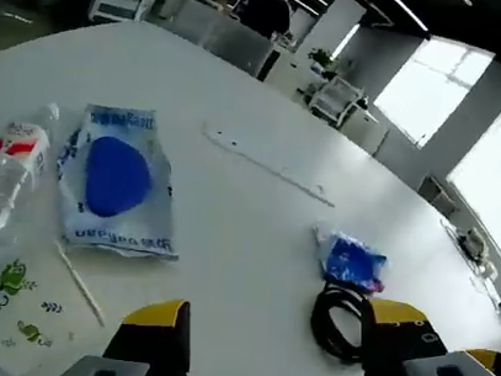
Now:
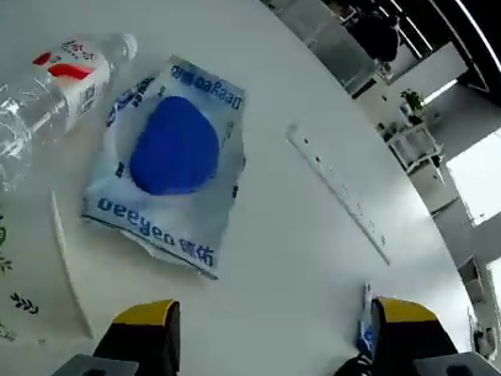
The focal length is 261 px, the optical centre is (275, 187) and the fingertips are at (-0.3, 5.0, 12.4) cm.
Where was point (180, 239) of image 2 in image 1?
[142, 239]
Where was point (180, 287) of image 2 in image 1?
[155, 274]
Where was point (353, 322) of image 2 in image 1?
[314, 261]
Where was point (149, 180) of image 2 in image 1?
[105, 206]
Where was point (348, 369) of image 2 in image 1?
[327, 299]
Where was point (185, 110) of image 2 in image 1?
[111, 145]
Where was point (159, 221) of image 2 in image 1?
[121, 231]
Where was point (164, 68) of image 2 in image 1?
[84, 118]
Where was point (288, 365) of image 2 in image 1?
[268, 307]
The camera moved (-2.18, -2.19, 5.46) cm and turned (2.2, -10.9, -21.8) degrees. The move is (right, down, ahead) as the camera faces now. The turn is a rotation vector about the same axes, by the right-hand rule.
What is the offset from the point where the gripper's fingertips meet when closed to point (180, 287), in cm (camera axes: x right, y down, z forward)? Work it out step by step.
Match in image 1: (155, 274)
Lens distortion: too large to triangulate
Depth ≈ 16.2 cm
Right of the camera ≈ -6.6 cm
Down from the camera ≈ 6.9 cm
From the fingertips = (right, down, depth) - fingertips = (-6.6, 6.9, 16.2) - (-0.3, 5.0, 12.4) = (-6.3, 1.9, 3.8) cm
Is that point where the fingertips would close? no
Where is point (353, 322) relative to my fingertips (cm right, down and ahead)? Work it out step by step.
Match in image 1: (314, 261)
Lens distortion: too large to triangulate
Depth ≈ 27.4 cm
Right of the camera ≈ 9.4 cm
Down from the camera ≈ 16.2 cm
From the fingertips = (right, down, depth) - fingertips = (9.4, 16.2, 27.4) - (-0.3, 5.0, 12.4) = (9.7, 11.2, 15.0) cm
Is that point where the fingertips would close? no
